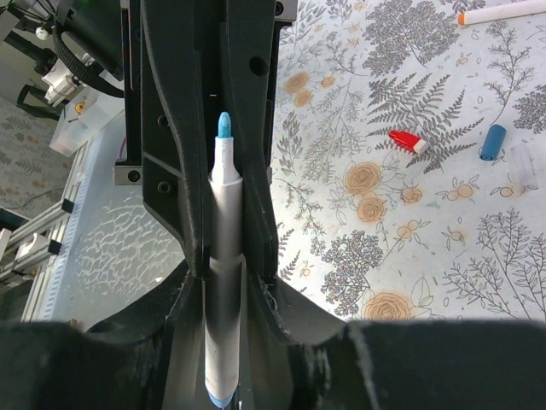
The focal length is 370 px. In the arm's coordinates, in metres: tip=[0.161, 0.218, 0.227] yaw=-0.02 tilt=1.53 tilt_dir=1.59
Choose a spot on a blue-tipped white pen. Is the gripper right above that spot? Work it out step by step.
Blue-tipped white pen: pixel (221, 302)
Going straight down, the gripper lands at: (224, 254)
Offset right in the image: about 0.009 m
Offset up in the image: about -0.026 m
Image right, in the arm's axes = (cos(yaw), sin(yaw)) = (cos(-0.02), sin(-0.02)) = (1.000, -0.020)
Image up, in the arm's axes = (-sin(yaw), cos(yaw)) = (0.020, 1.000)
Move = offset right * image right + offset up * image up = 0.009 * (1.000, -0.020) + (-0.026) * (0.020, 1.000) = (0.008, -0.026) m
Goal = tip + move = (0.161, 0.218) + (0.008, -0.026) = (0.169, 0.192) m
Length of the move = sqrt(0.008^2 + (-0.026)^2) = 0.027 m
Lined up (within 0.02 m)? 0.027 >= 0.02, so no
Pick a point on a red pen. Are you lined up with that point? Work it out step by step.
Red pen: pixel (407, 140)
Going straight down, the gripper lands at: (224, 254)
Offset right in the image: about 0.067 m
Offset up in the image: about 0.200 m
Image right, in the arm's axes = (cos(yaw), sin(yaw)) = (cos(-0.02), sin(-0.02)) = (1.000, -0.020)
Image up, in the arm's axes = (-sin(yaw), cos(yaw)) = (0.020, 1.000)
Move = offset right * image right + offset up * image up = 0.067 * (1.000, -0.020) + 0.200 * (0.020, 1.000) = (0.071, 0.199) m
Goal = tip + move = (0.161, 0.218) + (0.071, 0.199) = (0.232, 0.417) m
Length of the move = sqrt(0.071^2 + 0.199^2) = 0.211 m
Lined up (within 0.02 m)? 0.211 >= 0.02, so no
